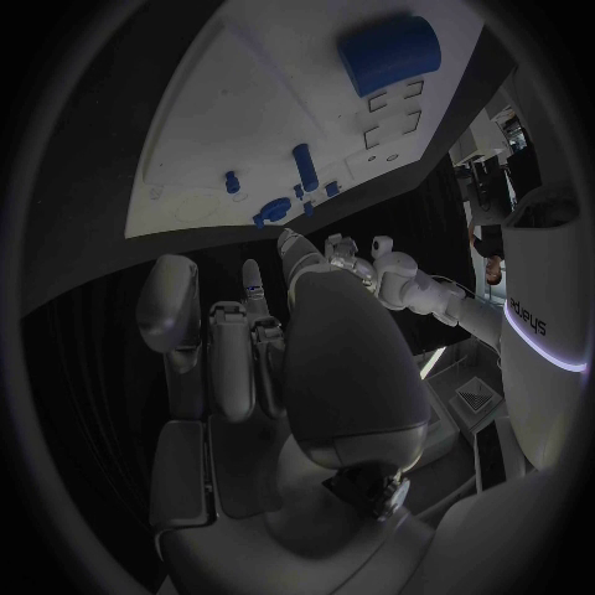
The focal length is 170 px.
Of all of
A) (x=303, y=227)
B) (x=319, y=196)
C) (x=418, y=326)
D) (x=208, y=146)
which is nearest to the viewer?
(x=208, y=146)

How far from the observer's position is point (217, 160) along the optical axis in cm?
11.2

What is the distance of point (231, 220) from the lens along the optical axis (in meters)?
0.28

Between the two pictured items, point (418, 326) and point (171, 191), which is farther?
point (418, 326)

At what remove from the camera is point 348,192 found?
15.84 inches

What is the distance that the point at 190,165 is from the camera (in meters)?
0.10

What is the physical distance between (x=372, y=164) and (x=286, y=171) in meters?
0.17

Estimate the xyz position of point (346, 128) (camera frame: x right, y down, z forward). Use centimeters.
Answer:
(6.0, -15.1, 14.4)

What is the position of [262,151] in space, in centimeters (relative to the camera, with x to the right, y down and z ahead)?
(-2.8, -10.5, 12.8)

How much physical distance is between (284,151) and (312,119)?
4.0cm

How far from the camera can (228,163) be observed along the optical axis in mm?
123

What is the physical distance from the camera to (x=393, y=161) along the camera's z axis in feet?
0.79

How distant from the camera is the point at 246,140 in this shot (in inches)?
4.19

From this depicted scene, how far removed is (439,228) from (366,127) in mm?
1322

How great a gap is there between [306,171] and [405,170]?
0.37m

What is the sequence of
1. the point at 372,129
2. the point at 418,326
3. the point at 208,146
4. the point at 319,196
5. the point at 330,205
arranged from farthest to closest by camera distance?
the point at 418,326 > the point at 330,205 > the point at 319,196 > the point at 372,129 > the point at 208,146

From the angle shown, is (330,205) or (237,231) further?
(330,205)

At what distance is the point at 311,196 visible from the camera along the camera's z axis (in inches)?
13.07

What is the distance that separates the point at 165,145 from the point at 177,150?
11 millimetres

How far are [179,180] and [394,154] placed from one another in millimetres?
309

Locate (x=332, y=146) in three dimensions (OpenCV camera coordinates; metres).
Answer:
(0.050, -0.152, 0.176)

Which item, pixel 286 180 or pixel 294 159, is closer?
pixel 294 159

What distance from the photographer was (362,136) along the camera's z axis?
0.542 feet
